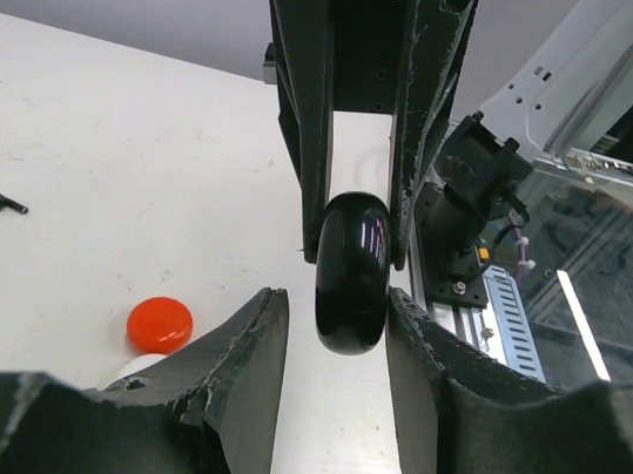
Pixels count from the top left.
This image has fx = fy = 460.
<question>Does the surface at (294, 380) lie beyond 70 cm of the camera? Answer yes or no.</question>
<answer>No.</answer>
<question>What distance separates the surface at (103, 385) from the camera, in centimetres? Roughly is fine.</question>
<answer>Somewhere near 33 cm.</answer>
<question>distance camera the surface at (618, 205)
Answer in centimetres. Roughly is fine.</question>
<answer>72 cm or so.</answer>
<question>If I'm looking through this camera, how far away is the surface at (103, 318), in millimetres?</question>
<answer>370 mm.</answer>
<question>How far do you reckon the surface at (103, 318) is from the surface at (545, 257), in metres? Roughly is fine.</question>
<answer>Just about 0.51 m.</answer>
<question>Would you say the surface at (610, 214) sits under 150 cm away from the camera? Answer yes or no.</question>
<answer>Yes.</answer>
